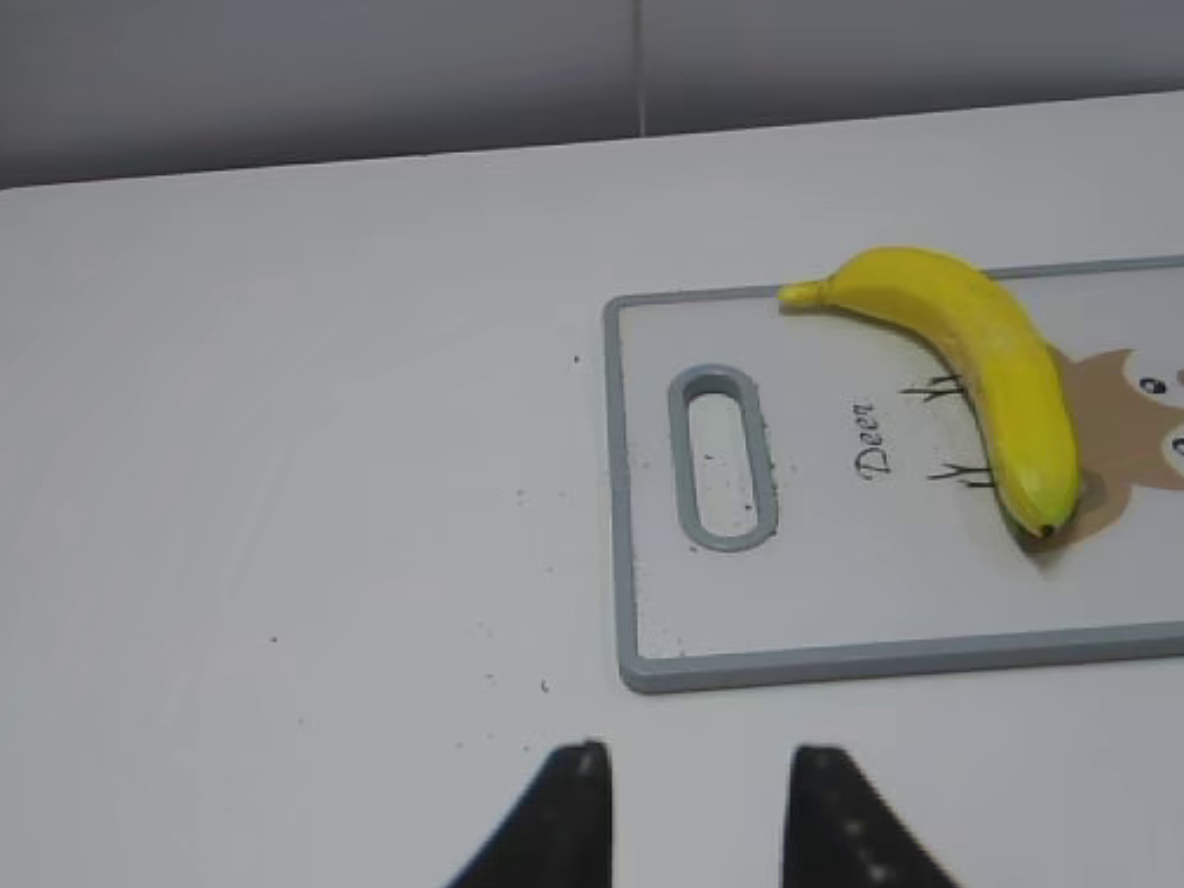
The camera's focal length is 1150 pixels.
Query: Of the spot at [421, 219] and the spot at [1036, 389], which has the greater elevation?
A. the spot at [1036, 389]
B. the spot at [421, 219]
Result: A
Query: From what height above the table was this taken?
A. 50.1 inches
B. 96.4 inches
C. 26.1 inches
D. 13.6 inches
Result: D
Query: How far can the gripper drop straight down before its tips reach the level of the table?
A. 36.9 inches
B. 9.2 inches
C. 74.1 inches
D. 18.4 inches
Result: B
